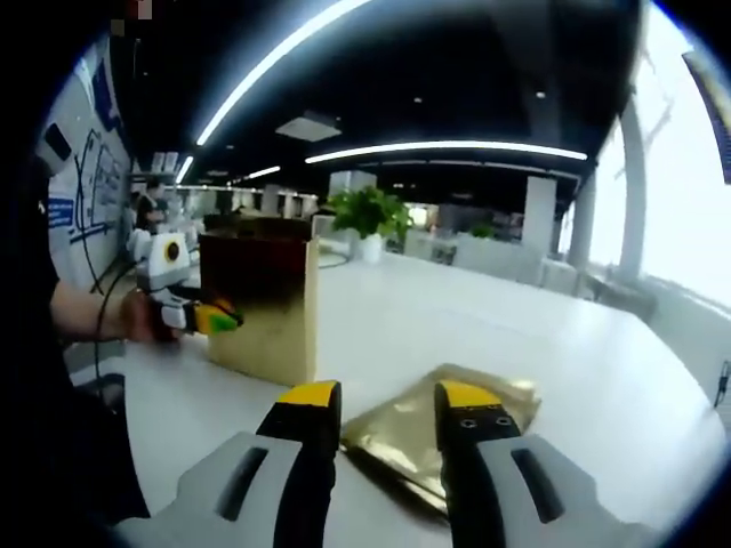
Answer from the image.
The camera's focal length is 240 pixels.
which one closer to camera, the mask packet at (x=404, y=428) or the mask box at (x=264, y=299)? The mask packet.
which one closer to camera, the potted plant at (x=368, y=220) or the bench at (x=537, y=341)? The bench.
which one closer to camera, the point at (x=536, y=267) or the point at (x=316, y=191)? The point at (x=536, y=267).
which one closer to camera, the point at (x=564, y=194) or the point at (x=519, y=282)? The point at (x=519, y=282).
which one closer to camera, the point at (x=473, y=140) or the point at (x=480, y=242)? The point at (x=480, y=242).
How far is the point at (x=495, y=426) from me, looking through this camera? 0.066 meters.
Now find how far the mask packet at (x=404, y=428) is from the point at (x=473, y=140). 4.471 meters.
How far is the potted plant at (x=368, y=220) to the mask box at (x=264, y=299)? 0.775 meters.
